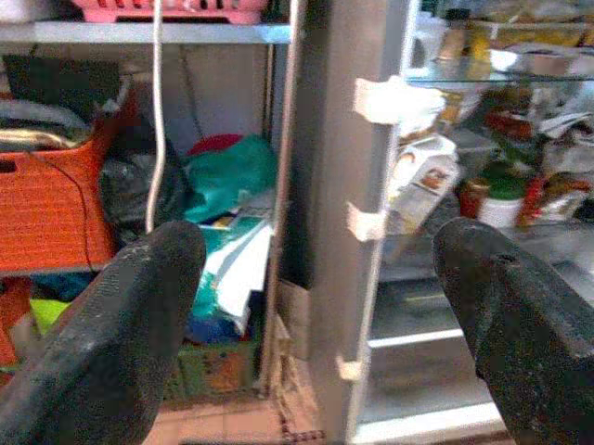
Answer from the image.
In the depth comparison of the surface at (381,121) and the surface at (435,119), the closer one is the surface at (381,121).
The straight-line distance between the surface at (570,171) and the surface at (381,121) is 482 mm.
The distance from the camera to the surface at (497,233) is 88 mm.
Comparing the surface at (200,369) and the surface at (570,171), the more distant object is the surface at (200,369).
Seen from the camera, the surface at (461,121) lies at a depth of 735 mm.
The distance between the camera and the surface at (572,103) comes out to 678 mm.
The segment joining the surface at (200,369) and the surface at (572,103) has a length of 881 mm.
